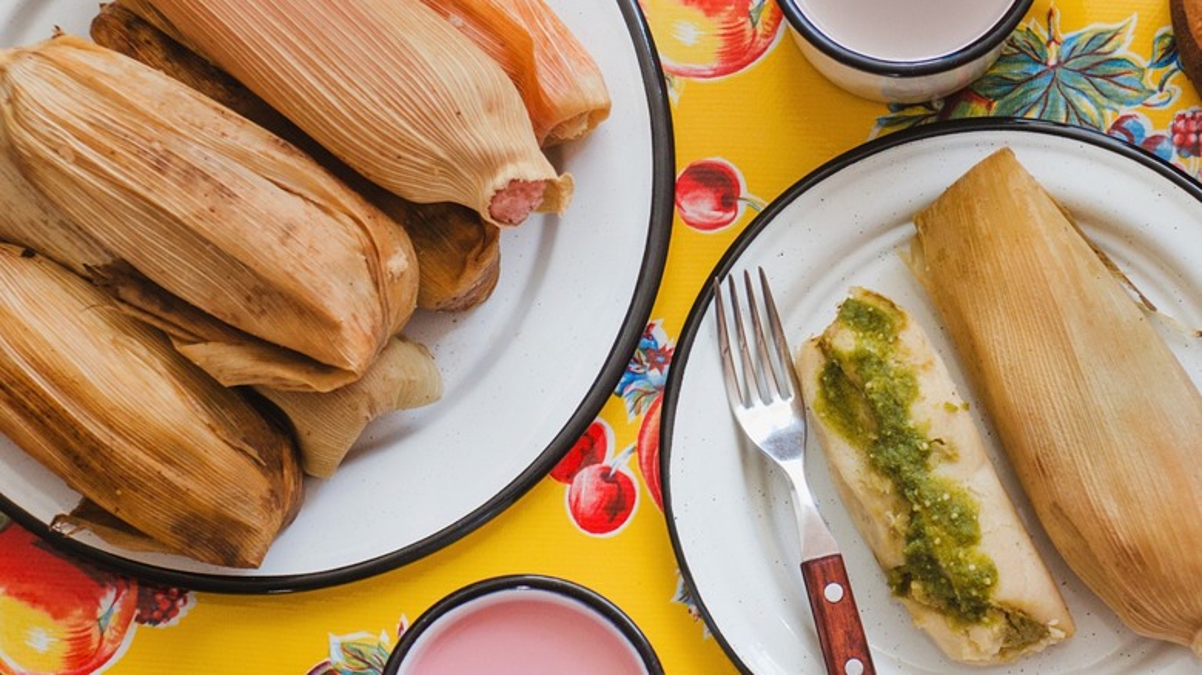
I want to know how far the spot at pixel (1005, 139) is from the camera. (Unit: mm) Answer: 635 mm
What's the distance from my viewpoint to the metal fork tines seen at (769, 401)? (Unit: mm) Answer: 642 mm
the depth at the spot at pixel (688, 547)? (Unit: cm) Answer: 63.8 cm
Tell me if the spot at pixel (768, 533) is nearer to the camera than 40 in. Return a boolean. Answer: true
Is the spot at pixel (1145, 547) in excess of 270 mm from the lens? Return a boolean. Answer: true
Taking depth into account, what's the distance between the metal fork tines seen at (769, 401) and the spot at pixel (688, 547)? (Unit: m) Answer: 0.059 m
